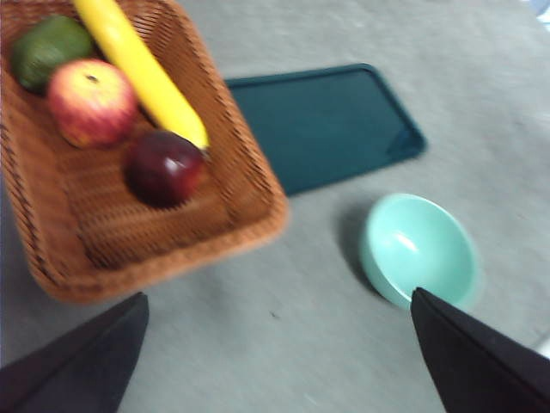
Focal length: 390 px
> What width must the gripper clear to close on the red-yellow apple at (91, 102)?
2.6 inches.
> Need the farther of the banana at (142, 70) and the red-yellow apple at (91, 102) from the camera.
The banana.
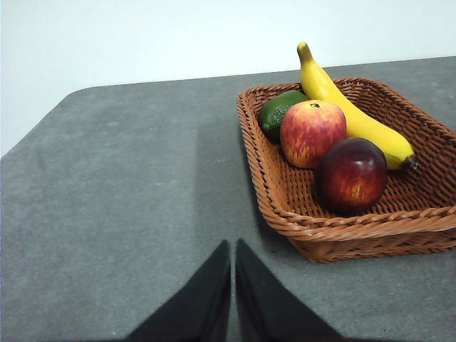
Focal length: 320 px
> What width must the gripper clear to close on the plum at (350, 176)?
2.2 inches.
> Need the farther of the plum at (350, 176) and the banana at (349, 115) from the camera.
The banana.
